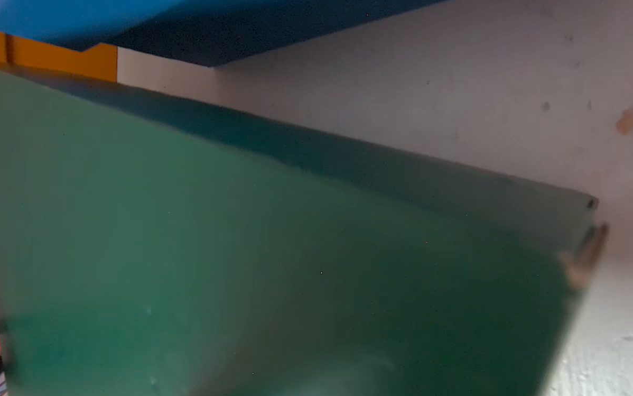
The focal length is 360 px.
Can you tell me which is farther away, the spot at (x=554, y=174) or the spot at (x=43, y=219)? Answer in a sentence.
The spot at (x=43, y=219) is more distant.
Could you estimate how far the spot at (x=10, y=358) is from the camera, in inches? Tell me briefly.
Close to 9.4 inches.
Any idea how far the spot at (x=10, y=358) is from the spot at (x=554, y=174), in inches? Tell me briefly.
Roughly 12.7 inches.
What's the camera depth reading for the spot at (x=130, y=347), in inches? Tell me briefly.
Somewhere near 4.5 inches.
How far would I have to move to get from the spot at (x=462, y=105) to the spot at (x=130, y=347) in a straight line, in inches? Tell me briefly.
roughly 5.9 inches
